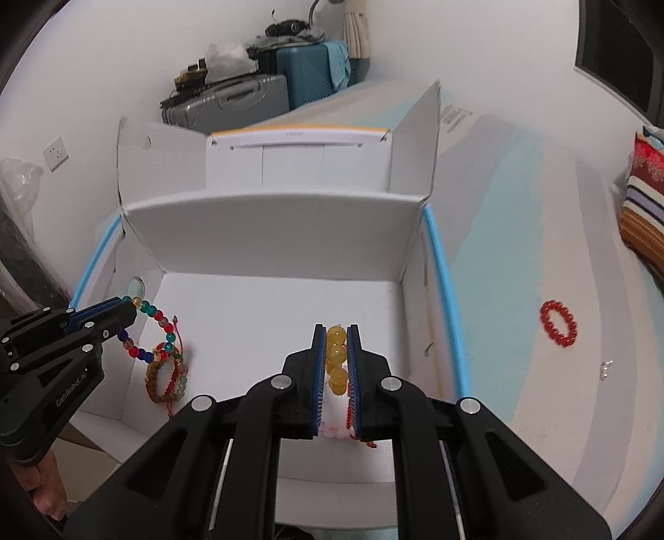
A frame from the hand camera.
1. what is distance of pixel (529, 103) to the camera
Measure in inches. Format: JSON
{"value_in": 26.5}
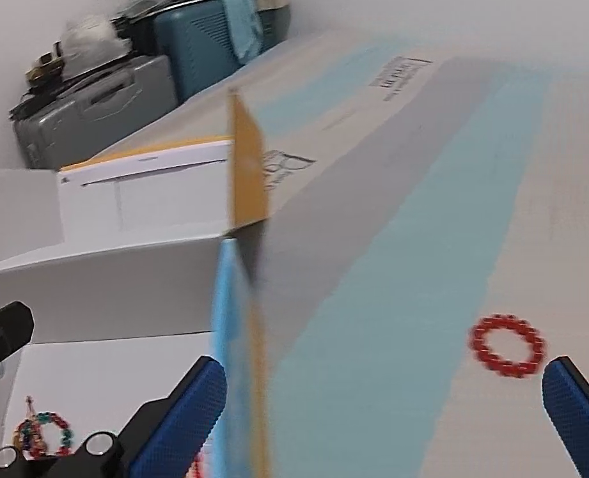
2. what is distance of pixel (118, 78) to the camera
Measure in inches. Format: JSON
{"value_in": 36.2}
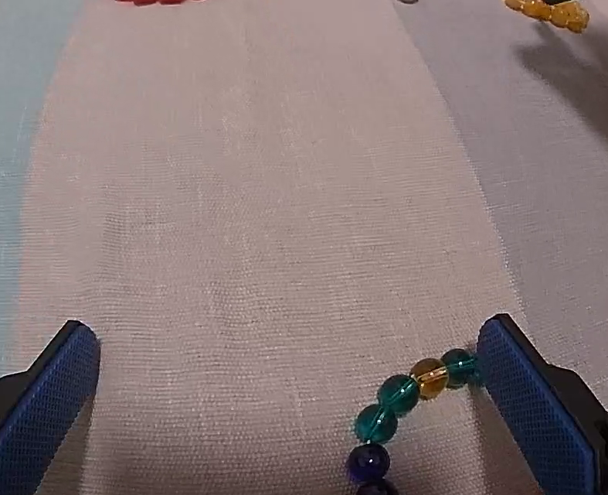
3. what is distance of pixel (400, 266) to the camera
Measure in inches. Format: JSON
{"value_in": 5.2}
